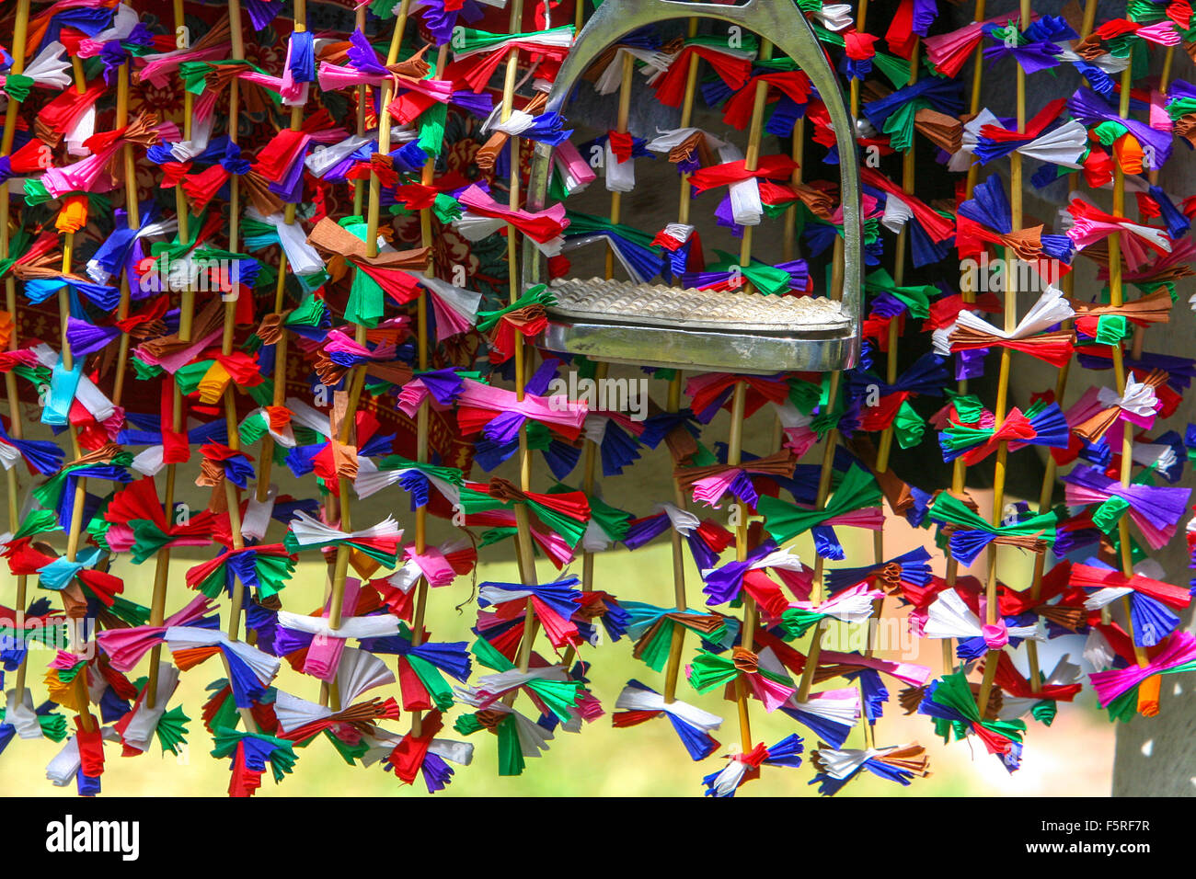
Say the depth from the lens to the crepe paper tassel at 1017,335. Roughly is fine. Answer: Approximately 74 cm.
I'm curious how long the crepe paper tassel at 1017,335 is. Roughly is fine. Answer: I'd put the crepe paper tassel at 1017,335 at 6 cm.
